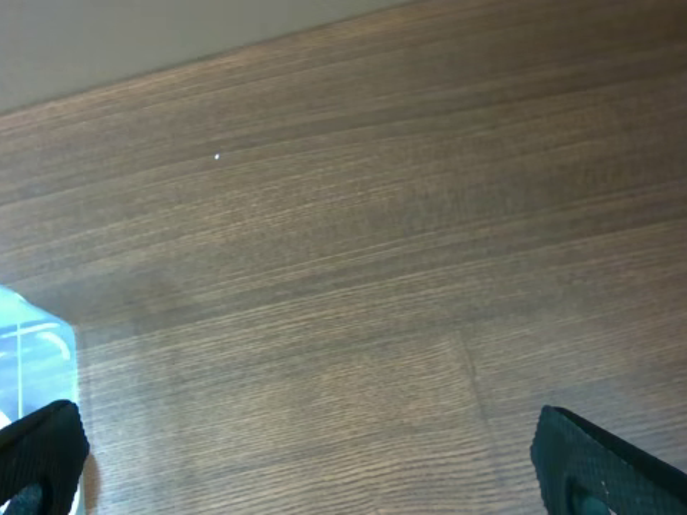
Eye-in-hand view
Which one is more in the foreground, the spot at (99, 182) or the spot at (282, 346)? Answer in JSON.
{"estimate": "spot at (282, 346)"}
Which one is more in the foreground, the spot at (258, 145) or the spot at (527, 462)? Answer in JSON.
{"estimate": "spot at (527, 462)"}
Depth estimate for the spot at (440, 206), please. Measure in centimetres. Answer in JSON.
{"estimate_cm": 34.1}
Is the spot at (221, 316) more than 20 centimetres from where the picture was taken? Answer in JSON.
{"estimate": true}
